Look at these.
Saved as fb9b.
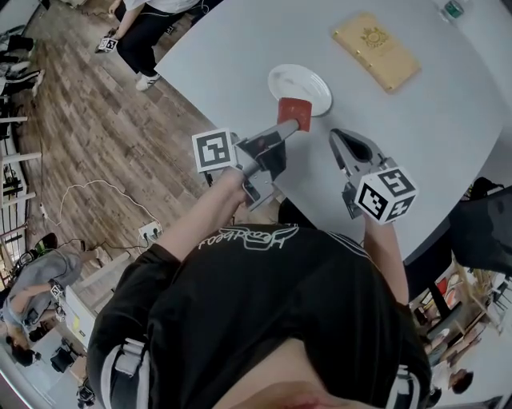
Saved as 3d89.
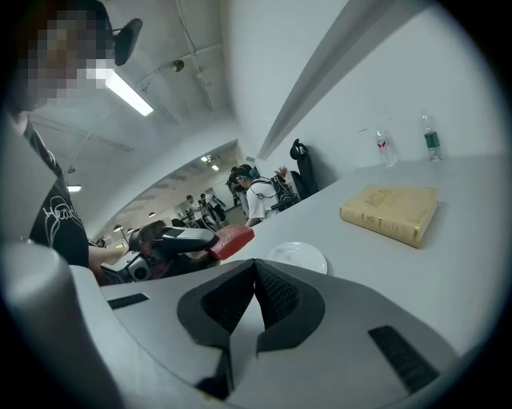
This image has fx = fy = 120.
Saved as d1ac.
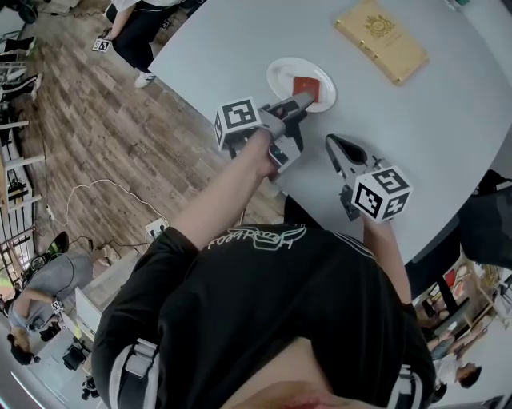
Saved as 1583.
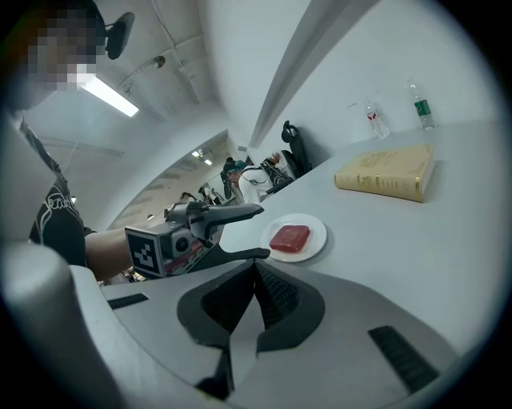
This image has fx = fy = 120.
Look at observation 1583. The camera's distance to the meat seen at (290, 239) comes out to 0.21m.
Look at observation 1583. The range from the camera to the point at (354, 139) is 0.63m.
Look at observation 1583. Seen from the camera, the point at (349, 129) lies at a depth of 0.62m.
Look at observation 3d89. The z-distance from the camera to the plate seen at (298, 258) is 0.26m.
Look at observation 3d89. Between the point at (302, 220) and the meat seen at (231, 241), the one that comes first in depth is the meat seen at (231, 241).
